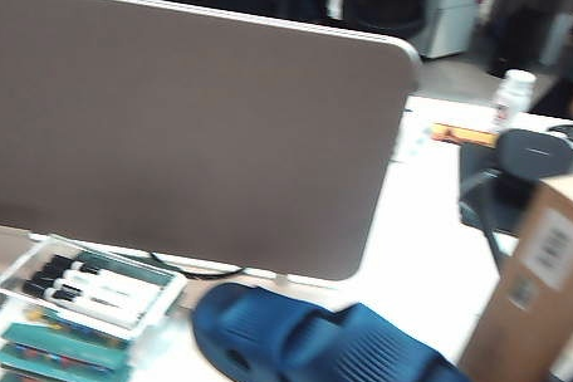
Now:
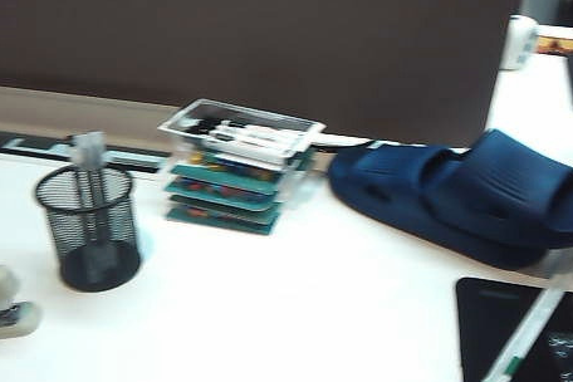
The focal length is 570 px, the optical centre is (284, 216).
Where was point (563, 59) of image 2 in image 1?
[456, 150]
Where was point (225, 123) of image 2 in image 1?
[76, 267]
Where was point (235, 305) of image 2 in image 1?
out of view
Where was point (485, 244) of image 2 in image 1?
out of view
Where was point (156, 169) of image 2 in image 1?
out of view
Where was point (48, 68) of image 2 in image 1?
out of view
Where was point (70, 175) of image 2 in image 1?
out of view
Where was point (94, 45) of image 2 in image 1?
out of view
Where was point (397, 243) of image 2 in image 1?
out of view
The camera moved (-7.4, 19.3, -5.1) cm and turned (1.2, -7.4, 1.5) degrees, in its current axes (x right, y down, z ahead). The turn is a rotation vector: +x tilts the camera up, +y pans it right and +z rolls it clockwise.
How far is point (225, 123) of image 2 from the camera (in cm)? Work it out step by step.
In image 1: (76, 267)
Lens distortion: small
With the camera's turn undone = (76, 267) rotated by (-1.2, 7.4, -1.5) degrees = (157, 281)
Disparity in y = 281 - 123 = 158 px
Pixels from centre = 281 - 216 = 65 px
Depth = (focal length * move down - pixels from centre * move ahead) / disparity = (570 * 19.3 - 65 * (-5.1)) / 158 = (11001 - (-331.5)) / 158 = 11332.5 / 158 = 71.7 cm
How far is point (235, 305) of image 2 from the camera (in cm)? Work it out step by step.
In image 1: out of view, so can't triangulate
Estimated depth ~ 55.1 cm
